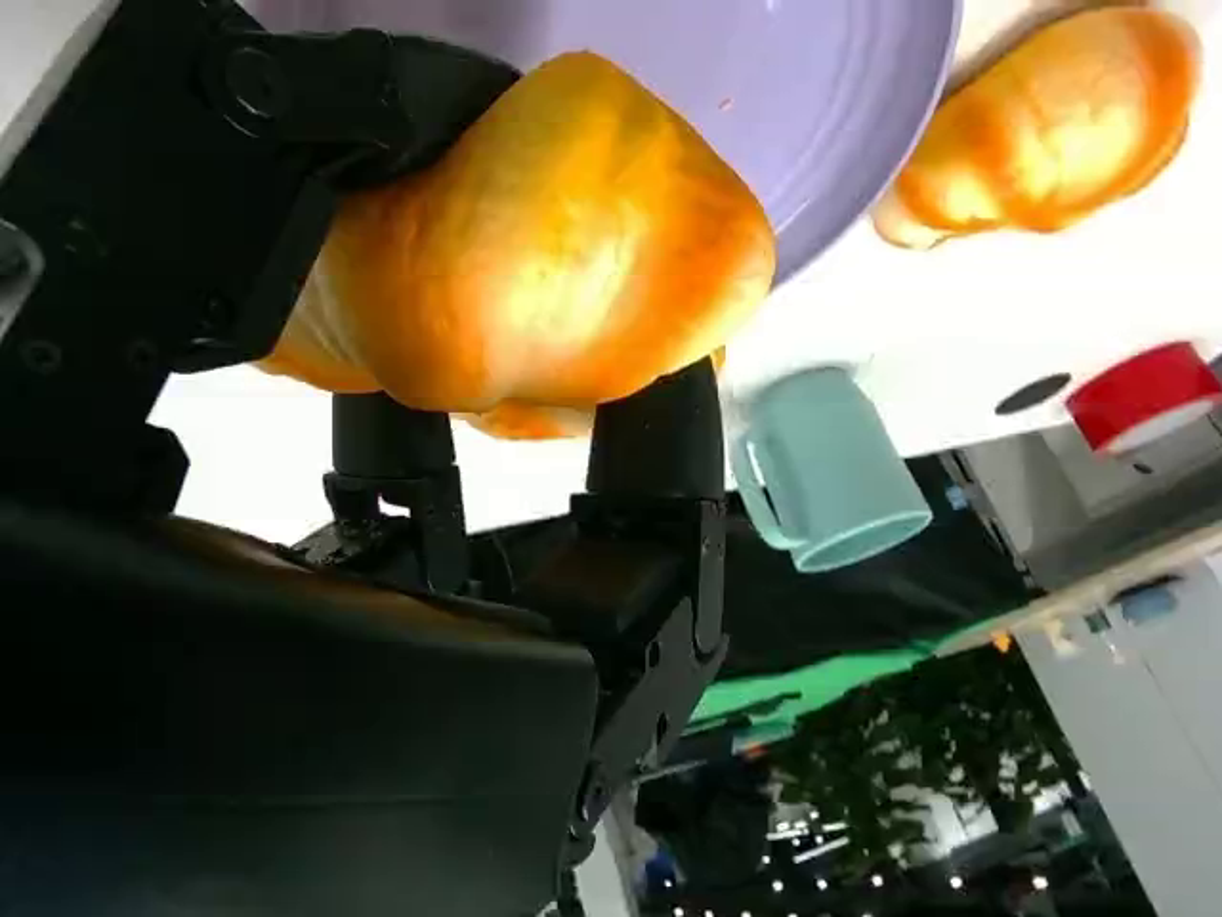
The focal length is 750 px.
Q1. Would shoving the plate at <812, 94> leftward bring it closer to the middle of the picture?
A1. yes

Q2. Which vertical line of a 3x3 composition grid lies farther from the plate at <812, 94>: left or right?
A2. left

